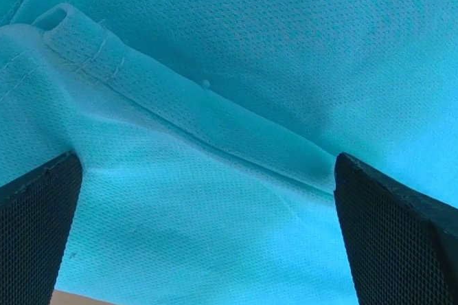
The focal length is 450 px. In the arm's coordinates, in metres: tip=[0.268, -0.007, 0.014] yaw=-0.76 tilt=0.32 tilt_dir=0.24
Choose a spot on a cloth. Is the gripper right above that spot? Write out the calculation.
Cloth: at (245, 14)
Spot straight below the gripper: (205, 162)
Error right in the image ≈ 0.013 m
Error up in the image ≈ 0.049 m
Image right, in the arm's axes = (cos(yaw), sin(yaw)) = (cos(-0.76), sin(-0.76)) = (0.725, -0.689)
Image up, in the arm's axes = (-sin(yaw), cos(yaw)) = (0.689, 0.725)
Move = error right × image right + error up × image up = 0.013 × (0.725, -0.689) + 0.049 × (0.689, 0.725) = (0.043, 0.027) m
Target = tip + move = (0.268, -0.007) + (0.043, 0.027) = (0.311, 0.020) m
Length of the move = √(0.043² + 0.027²) = 0.051 m
Lined up (within 0.02 m)? 0.051 ≥ 0.02, so no
